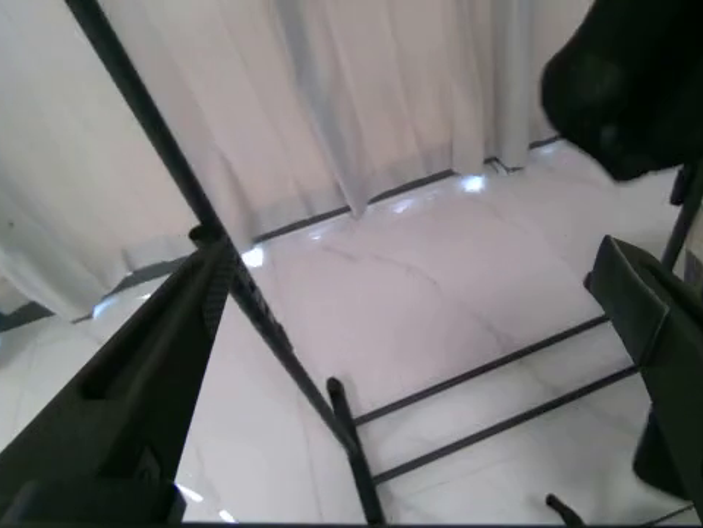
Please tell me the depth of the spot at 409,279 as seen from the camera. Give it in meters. 1.39
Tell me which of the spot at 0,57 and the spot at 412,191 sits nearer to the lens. spot at 0,57
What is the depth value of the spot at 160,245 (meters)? 1.58
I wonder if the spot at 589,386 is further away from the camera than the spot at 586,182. No.
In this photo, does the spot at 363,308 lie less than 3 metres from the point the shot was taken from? Yes.
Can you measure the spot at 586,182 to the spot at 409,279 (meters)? 0.66
